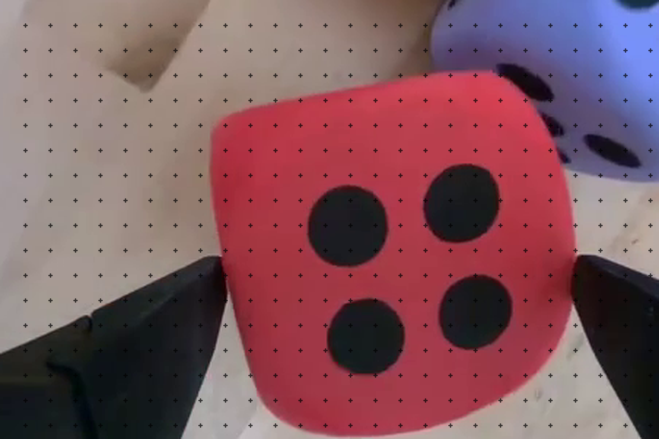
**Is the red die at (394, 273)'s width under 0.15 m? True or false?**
True.

